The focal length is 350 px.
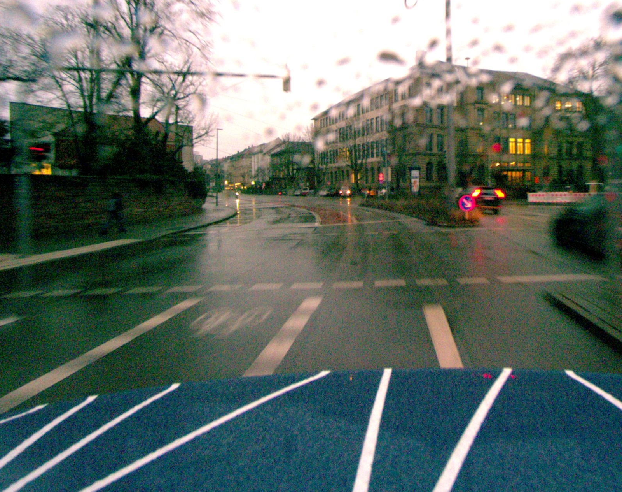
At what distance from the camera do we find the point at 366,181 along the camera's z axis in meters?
60.9

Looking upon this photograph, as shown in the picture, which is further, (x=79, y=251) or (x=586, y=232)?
(x=79, y=251)

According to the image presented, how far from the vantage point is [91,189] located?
18.2 m

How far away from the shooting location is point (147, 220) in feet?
71.8

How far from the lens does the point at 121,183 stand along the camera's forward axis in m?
19.7

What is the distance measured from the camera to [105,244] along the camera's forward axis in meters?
14.7

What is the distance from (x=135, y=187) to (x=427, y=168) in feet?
169

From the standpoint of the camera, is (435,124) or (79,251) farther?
(435,124)

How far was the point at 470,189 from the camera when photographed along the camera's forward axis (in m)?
46.2

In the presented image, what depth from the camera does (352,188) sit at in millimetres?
61303

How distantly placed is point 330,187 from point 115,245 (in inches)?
2544

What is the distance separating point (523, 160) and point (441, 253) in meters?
59.8

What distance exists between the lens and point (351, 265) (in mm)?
8081

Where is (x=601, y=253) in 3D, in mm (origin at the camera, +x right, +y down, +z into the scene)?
(3519, 140, 3723)

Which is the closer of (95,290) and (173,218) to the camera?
(95,290)

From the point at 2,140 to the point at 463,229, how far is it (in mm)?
15570

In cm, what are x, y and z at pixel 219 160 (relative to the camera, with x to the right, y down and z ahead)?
(-974, -967, 4177)

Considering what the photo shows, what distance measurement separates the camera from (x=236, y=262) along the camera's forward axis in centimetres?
953

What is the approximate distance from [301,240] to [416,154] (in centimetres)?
3923

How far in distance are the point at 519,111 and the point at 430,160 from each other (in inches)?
806

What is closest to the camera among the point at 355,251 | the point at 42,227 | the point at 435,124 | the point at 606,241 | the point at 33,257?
the point at 606,241

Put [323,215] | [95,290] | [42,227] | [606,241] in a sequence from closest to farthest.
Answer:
[606,241] < [95,290] < [42,227] < [323,215]

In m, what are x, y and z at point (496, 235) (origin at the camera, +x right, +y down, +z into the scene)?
(6.17, -0.26, 10.88)
